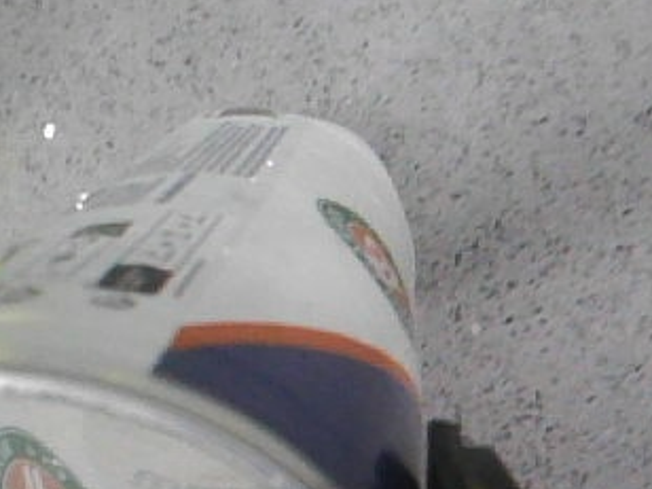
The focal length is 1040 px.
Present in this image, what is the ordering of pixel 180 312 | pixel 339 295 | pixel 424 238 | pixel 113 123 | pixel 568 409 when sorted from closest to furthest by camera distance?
pixel 180 312 → pixel 339 295 → pixel 568 409 → pixel 424 238 → pixel 113 123

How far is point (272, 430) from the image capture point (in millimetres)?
95

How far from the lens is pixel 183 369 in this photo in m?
0.097

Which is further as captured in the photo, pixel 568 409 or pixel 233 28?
pixel 233 28

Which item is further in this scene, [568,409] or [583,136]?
[583,136]

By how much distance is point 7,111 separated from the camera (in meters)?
0.359

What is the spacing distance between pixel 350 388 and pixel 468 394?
20.4 cm

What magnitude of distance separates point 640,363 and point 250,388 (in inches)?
9.09

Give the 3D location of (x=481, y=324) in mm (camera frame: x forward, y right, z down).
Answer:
(316, 48, 25)

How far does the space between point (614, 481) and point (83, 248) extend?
22.0 centimetres

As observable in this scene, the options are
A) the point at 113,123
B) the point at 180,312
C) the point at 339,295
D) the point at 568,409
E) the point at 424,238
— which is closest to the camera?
the point at 180,312

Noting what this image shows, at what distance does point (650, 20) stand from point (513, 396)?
5.17 inches

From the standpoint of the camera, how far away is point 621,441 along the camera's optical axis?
30.0 cm

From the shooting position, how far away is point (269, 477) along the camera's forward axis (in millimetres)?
92

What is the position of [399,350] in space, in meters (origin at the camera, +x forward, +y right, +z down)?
(0.137, 0.010, 0.014)

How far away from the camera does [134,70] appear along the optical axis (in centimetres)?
35.6

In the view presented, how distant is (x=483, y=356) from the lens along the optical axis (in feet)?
1.027

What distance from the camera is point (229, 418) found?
0.093 meters

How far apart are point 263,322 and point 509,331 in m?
0.213

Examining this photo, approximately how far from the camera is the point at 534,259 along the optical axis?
0.319 metres

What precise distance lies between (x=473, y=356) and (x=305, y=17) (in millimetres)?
128

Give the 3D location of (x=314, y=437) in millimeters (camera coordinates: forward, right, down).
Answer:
(99, -1, 18)

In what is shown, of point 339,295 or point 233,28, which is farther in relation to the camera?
point 233,28
